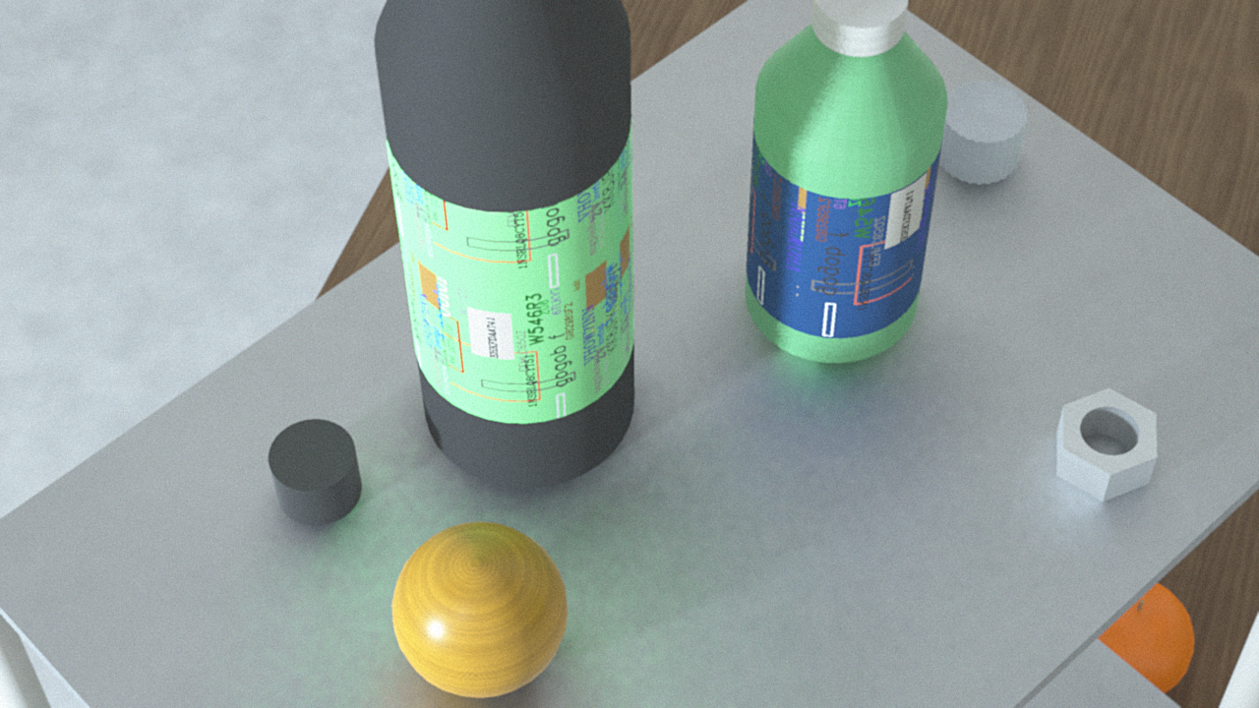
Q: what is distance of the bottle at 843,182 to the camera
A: Depth: 30in.
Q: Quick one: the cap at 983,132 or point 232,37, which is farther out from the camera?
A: That's point 232,37.
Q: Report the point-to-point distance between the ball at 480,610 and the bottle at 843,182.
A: About 7in.
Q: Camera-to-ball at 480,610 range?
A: I'd estimate 28in.
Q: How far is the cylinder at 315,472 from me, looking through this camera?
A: Looks like 31in.
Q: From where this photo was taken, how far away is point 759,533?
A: The depth is 32in.
